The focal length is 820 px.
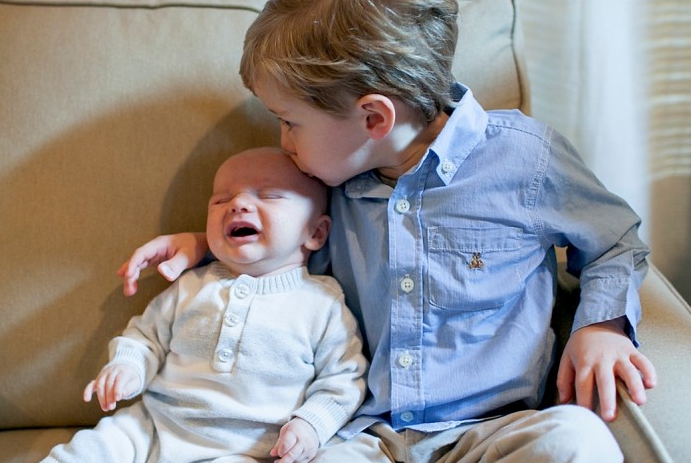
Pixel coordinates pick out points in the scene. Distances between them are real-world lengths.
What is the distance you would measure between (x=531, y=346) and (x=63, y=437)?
674 mm

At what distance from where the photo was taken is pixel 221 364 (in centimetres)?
107

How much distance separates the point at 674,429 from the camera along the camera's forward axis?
2.90 ft

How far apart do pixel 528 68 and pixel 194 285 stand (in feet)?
2.46

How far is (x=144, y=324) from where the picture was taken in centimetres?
114

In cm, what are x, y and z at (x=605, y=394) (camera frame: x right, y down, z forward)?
(30, 19, 96)

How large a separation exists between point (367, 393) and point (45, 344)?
0.47 m

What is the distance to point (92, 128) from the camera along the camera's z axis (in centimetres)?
118

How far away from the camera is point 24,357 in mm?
1173

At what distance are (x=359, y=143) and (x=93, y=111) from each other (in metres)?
0.41

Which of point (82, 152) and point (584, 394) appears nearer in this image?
point (584, 394)

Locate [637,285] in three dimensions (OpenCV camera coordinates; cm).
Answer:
(37, 7, 106)

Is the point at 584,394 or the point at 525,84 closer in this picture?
the point at 584,394

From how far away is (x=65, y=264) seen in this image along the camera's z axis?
1.17 metres

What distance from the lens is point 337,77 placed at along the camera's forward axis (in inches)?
39.2

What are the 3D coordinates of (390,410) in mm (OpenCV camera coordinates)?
(58, 234, 1076)

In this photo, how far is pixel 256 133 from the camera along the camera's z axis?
121cm

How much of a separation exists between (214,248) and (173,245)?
0.26 ft

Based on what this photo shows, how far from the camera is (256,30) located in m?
1.05

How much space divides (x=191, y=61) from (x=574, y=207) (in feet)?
1.89

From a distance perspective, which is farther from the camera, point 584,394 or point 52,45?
point 52,45
